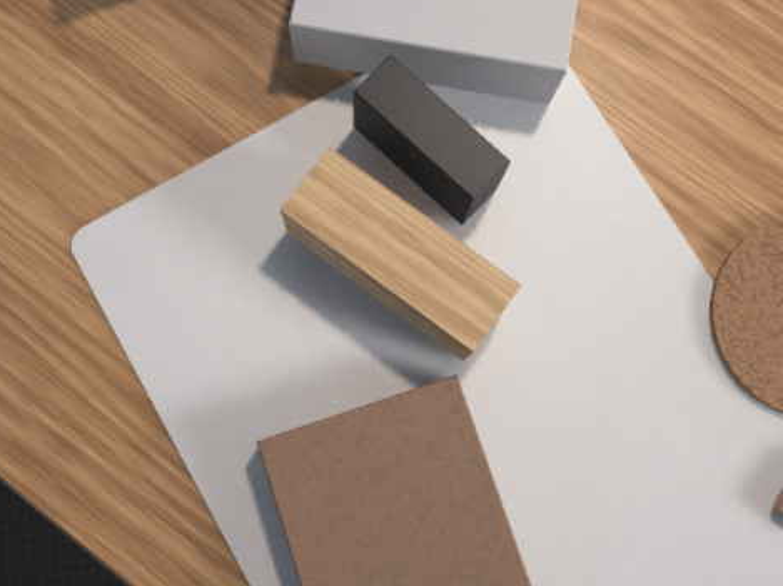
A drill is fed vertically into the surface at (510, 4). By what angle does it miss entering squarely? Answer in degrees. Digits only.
0
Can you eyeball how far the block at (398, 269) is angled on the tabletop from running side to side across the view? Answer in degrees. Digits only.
37
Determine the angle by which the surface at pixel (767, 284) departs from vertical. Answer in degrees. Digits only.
90
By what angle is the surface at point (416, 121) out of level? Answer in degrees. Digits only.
0
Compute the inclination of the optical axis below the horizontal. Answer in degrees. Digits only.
79
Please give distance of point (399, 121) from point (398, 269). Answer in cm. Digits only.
6.2
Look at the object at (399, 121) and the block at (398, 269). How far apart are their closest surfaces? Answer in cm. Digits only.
1.6
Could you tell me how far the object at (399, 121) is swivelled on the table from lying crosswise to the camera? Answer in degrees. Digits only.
43
